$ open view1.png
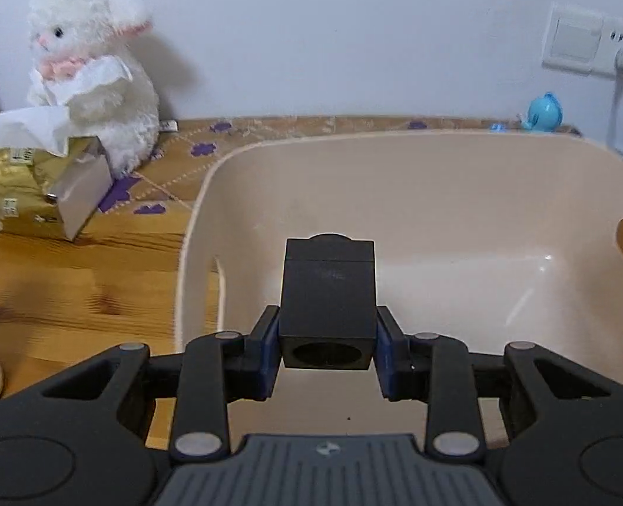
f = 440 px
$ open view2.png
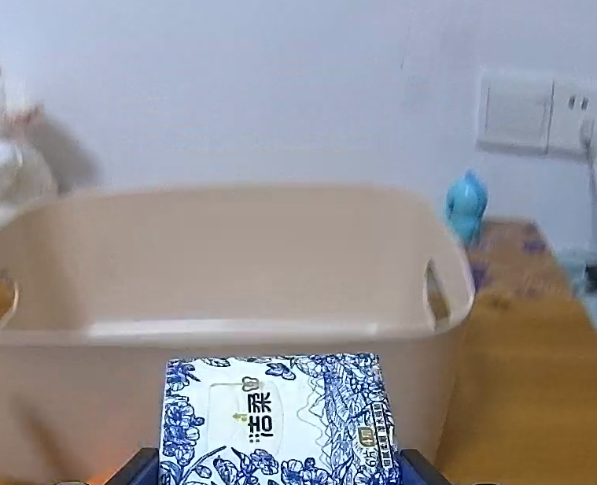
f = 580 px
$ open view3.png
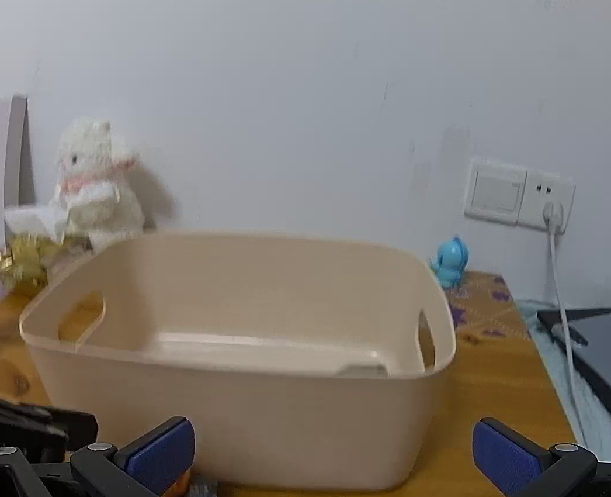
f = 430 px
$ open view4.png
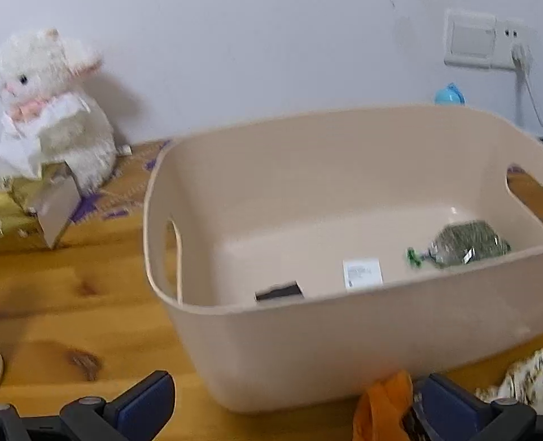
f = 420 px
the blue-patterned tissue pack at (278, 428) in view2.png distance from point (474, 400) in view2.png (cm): 28
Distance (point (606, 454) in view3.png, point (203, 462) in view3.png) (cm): 44
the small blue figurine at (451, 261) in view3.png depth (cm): 58
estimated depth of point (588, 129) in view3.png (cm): 55
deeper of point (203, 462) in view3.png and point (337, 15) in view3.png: point (337, 15) in view3.png
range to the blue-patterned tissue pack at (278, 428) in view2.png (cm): 14
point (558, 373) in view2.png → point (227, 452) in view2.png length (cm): 35
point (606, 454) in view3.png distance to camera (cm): 37
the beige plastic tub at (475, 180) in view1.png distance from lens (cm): 30
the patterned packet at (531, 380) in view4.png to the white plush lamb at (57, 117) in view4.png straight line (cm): 54
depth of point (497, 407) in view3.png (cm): 36
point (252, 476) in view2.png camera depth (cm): 13
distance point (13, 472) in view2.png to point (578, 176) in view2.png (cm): 66
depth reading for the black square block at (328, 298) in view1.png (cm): 14
